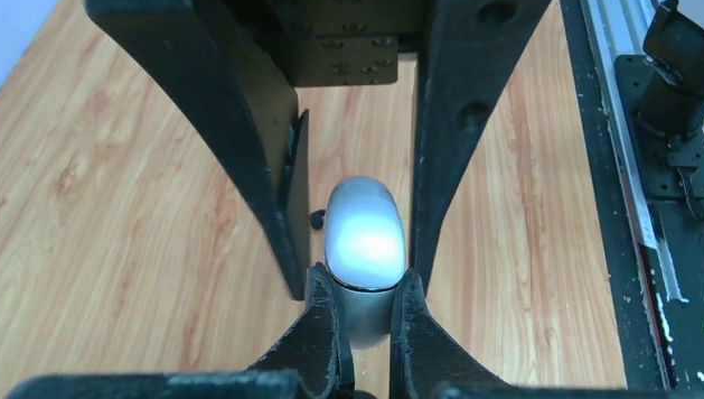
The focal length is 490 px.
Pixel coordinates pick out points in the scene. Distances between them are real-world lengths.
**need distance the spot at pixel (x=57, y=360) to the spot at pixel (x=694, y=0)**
24.0 inches

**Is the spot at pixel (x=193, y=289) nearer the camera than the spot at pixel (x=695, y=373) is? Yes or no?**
No

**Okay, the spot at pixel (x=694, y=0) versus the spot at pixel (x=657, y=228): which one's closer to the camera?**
The spot at pixel (x=694, y=0)

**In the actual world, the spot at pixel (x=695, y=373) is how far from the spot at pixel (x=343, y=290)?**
15.0 inches

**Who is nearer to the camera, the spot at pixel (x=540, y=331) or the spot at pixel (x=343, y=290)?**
The spot at pixel (x=343, y=290)

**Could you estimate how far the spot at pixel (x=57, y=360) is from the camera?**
16.7 inches

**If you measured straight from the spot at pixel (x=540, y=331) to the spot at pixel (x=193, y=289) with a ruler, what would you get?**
12.3 inches

